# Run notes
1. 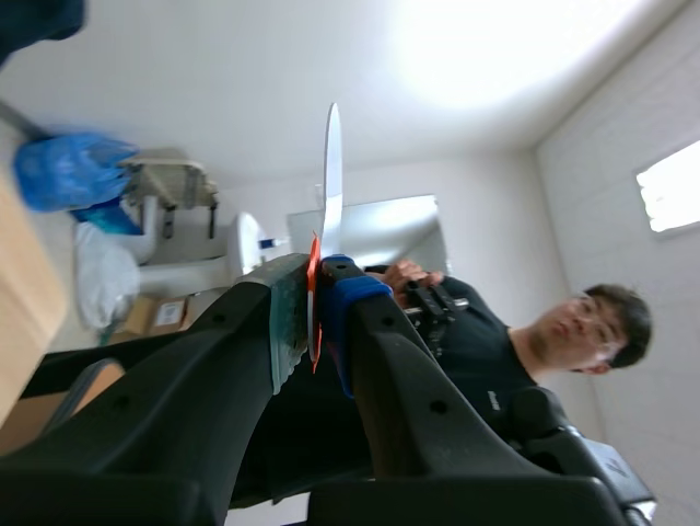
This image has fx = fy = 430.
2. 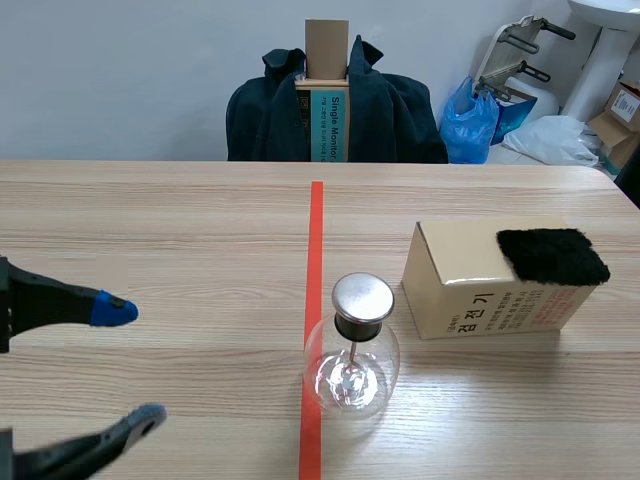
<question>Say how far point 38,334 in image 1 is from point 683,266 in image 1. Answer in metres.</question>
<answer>Approximately 1.91 m</answer>
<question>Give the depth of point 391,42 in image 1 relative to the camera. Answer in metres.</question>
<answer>Approximately 1.41 m</answer>
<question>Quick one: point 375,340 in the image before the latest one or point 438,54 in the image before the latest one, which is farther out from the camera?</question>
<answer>Point 438,54 in the image before the latest one</answer>
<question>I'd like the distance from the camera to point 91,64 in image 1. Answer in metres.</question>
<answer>Approximately 1.33 m</answer>
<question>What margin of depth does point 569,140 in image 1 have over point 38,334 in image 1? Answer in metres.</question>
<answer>Approximately 1.67 m</answer>
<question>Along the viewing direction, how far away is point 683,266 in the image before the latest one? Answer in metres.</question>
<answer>Approximately 1.56 m</answer>
